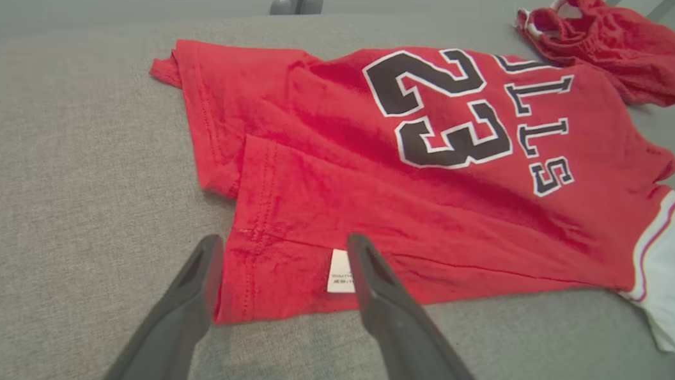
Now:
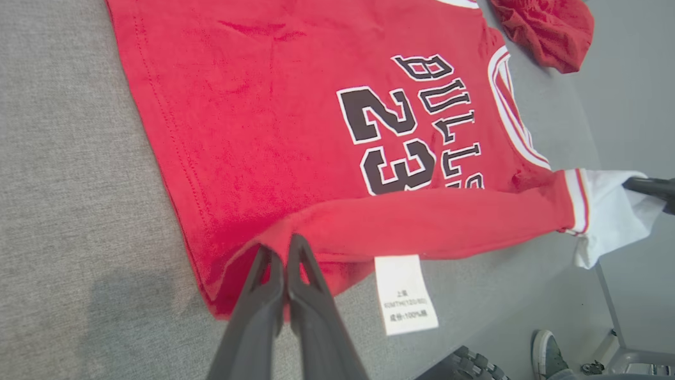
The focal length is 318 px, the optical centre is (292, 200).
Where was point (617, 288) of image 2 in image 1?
out of view
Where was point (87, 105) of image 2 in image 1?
[87, 287]
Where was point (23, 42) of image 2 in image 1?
[34, 232]
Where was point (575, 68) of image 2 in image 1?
out of view
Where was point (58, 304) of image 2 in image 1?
out of view
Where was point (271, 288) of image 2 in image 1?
on the gripper
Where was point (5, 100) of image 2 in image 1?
[10, 296]
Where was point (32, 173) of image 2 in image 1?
[26, 376]
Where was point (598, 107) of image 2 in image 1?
out of view
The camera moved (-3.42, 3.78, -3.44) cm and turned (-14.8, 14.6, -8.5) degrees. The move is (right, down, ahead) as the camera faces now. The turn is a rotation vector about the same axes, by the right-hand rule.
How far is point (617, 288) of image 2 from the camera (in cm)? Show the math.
In image 1: out of view, so can't triangulate
Depth by eye ≈ 110.8 cm
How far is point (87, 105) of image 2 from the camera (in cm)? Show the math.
In image 1: (87, 287)
Lens distortion: small
Without the rotation = (87, 287) rotated by (14.8, -14.6, 8.5) degrees = (-52, 169)
Shift in x = -52 − 87 = -139 px
Pixels from centre = -52 − 292 = -344 px
Depth = (focal length × move right − pixels from centre × move ahead) ÷ shift = (318 × (-3.42) − (-344) × (-3.44)) ÷ (-139) = (-1087.56 − 1183.36) ÷ (-139) = -2270.92 ÷ (-139) = 16.3 cm
